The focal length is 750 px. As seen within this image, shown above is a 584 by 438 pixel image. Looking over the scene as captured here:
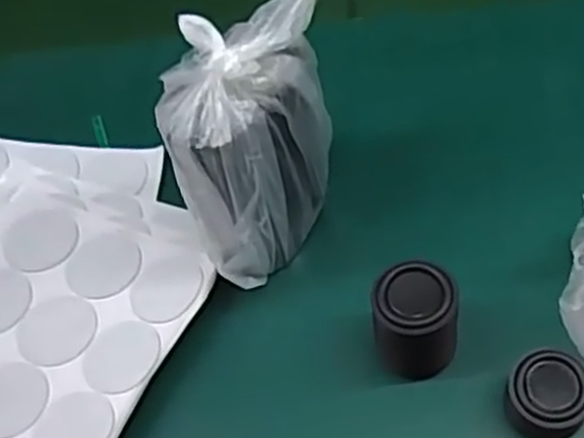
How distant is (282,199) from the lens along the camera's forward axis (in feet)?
1.20

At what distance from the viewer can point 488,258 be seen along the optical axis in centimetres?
40.5

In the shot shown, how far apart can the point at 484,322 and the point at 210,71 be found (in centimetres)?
18.1

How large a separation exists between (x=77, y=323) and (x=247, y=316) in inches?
3.47

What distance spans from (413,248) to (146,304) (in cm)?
14.5

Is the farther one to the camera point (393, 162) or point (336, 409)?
point (393, 162)

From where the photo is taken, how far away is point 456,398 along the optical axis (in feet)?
1.18

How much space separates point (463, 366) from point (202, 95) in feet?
0.58

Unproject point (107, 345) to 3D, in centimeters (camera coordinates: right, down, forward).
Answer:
(-9.1, 6.5, 39.6)

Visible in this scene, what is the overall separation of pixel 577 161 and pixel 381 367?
179 millimetres

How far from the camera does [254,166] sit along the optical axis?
340mm

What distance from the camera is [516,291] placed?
38.6 cm

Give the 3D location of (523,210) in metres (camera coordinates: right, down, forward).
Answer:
(0.135, -0.005, 0.422)

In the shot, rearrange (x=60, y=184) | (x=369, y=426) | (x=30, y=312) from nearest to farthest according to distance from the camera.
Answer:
(x=369, y=426) → (x=30, y=312) → (x=60, y=184)

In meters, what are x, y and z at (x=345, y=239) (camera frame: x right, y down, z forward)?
(0.032, 0.012, 0.423)

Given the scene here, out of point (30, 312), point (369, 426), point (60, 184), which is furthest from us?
point (60, 184)

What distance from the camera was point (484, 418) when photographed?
35.1cm

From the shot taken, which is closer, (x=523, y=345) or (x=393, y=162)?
(x=523, y=345)

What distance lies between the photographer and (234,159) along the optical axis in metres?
0.33

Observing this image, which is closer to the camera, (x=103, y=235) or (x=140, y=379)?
(x=140, y=379)

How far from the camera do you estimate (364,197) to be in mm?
439

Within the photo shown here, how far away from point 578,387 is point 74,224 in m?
0.29

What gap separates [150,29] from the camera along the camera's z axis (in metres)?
1.17
